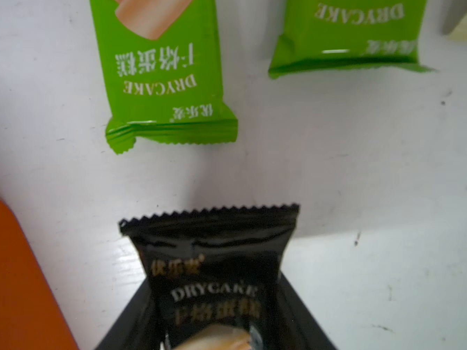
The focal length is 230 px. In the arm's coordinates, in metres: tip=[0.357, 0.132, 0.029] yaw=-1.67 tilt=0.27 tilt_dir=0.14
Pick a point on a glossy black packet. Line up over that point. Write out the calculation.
Glossy black packet: pixel (213, 275)
Where the gripper would land: (213, 279)
Error right in the picture: about 0.001 m
Error up in the picture: about 0.020 m
Picture right, in the arm's axes = (cos(yaw), sin(yaw)) = (cos(-1.67), sin(-1.67)) = (-0.099, -0.995)
Picture up, in the arm's axes = (-sin(yaw), cos(yaw)) = (0.995, -0.099)
Move = error right * picture right + error up * picture up = 0.001 * (-0.099, -0.995) + 0.020 * (0.995, -0.099) = (0.020, -0.003) m
Target = tip + move = (0.357, 0.132) + (0.020, -0.003) = (0.377, 0.129) m
Length of the move = sqrt(0.020^2 + (-0.003)^2) = 0.02022 m
Lined up already (within 0.02 m)? 0.02022 >= 0.02, so no
